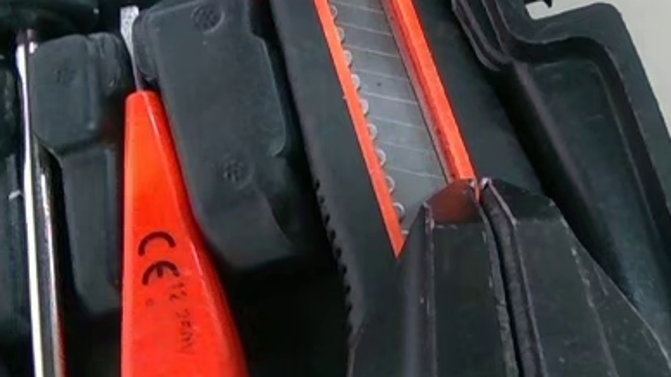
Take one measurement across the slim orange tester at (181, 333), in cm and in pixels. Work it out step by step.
Physical size ≈ 1.6 cm
Edges: (122, 340), (235, 327)
Apparent size = √((235 − 122)² + (340 − 327)²) = 114 px
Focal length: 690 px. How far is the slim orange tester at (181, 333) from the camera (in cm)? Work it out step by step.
Depth = focal length × physical size ÷ apparent size = 690 × 1.6 ÷ 114 = 9.7 cm
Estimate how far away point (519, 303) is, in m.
0.068
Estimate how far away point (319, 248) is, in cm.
10.9
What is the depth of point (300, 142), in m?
0.111
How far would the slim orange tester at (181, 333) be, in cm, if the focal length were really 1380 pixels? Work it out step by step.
Depth = focal length × physical size ÷ apparent size = 1380 × 1.6 ÷ 114 = 19.4 cm
